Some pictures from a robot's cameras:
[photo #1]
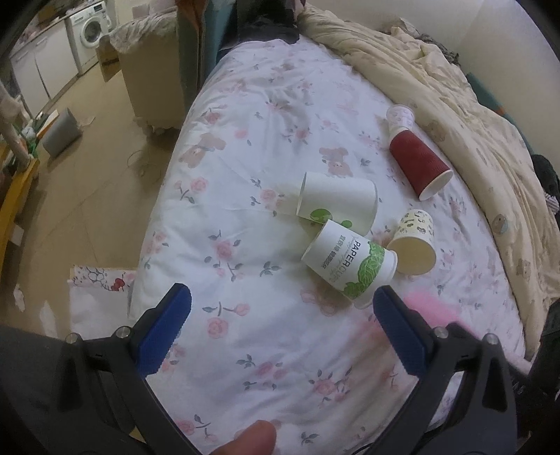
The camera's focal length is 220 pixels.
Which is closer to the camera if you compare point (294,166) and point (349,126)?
Between point (294,166) and point (349,126), the one closer to the camera is point (294,166).
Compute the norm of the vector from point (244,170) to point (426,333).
The real-world distance between point (244,170) and point (426,333) is approximately 10.0 in.
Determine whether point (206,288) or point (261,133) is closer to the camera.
Between point (261,133) and point (206,288), the nearer to the camera turns out to be point (206,288).
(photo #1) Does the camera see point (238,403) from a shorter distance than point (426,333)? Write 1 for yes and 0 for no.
0
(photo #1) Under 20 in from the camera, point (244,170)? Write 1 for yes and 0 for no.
1
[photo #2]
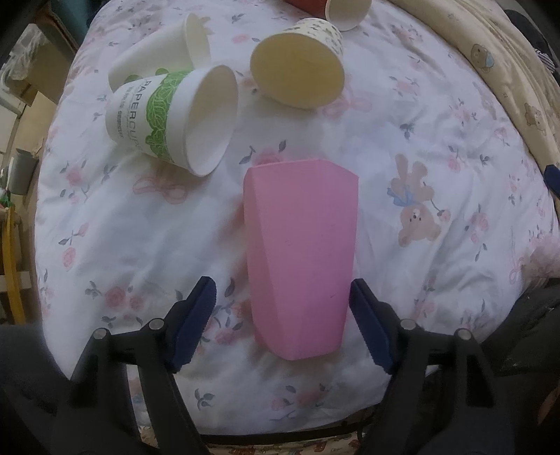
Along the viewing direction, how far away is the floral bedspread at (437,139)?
The camera sees the floral bedspread at (437,139) at a depth of 6.6 in.
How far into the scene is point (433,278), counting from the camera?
From where the picture was taken, point (433,278) is about 5.6 in away.
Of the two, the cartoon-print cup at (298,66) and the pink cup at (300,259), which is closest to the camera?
Measured from the camera, the closer of the cartoon-print cup at (298,66) and the pink cup at (300,259) is the pink cup.
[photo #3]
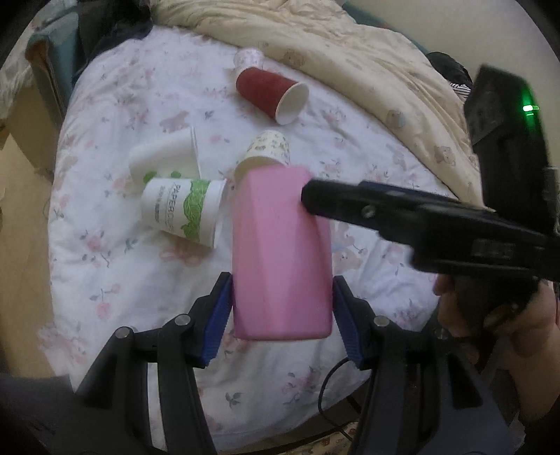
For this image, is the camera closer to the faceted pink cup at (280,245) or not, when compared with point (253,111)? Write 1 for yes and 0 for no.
1
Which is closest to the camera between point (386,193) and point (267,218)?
Looking at point (386,193) and point (267,218), what sits nearer the lens is point (386,193).
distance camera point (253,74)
Point (253,74) appears at a camera distance of 12.5 in.
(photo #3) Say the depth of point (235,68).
Along the camera's viewing axis, point (235,68) is 15.6 in out.
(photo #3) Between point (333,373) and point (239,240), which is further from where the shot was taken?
As for point (239,240) and point (333,373), the farther away is point (333,373).
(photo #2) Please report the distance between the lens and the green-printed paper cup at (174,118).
The estimated depth of the green-printed paper cup at (174,118) from the camera is 3.6 in.
